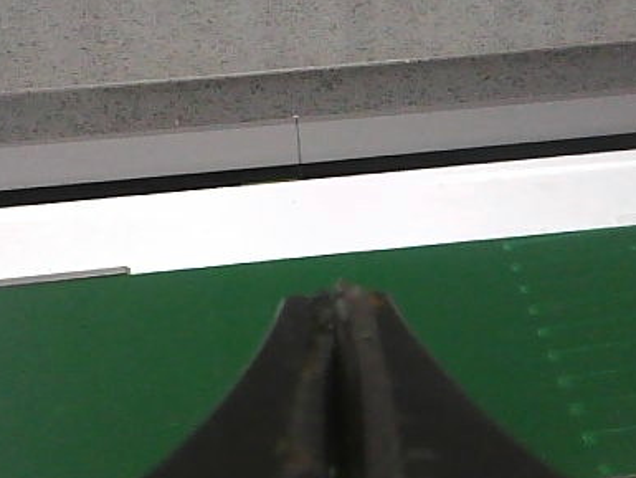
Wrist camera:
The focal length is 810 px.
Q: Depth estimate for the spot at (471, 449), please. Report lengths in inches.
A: Maybe 2.9 inches.
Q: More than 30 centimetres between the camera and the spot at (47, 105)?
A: Yes
